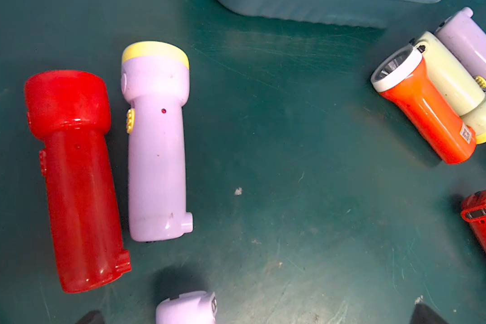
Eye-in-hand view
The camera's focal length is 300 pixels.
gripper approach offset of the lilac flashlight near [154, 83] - 12 cm
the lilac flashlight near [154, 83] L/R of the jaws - left
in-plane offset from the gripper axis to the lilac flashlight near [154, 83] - left: 6 cm, up: 3 cm
